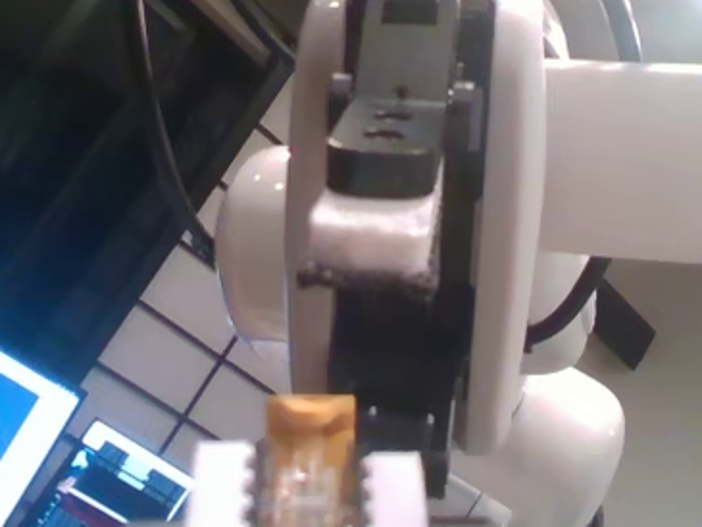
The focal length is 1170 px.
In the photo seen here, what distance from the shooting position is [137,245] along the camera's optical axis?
3071mm

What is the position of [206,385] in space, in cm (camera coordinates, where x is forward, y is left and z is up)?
(313.4, 38.5, -32.5)

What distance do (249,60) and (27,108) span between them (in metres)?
0.66

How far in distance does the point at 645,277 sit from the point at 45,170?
1923mm

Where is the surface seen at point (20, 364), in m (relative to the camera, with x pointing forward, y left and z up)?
(2.256, 0.635, -0.193)

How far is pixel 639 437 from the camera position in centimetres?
346.5

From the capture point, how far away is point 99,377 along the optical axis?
2.99m

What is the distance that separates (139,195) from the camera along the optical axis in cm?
306.7

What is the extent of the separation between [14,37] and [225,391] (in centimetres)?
106.6

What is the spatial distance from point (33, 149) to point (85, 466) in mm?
857

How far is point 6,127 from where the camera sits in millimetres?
2888

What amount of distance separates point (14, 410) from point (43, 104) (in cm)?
97.5

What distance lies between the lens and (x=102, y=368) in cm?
299.5

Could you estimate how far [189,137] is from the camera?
3.23 metres

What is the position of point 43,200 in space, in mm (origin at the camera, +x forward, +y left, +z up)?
(2948, 777, 158)

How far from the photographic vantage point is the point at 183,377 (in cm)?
311.6

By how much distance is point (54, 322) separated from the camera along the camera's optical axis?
297.9 centimetres
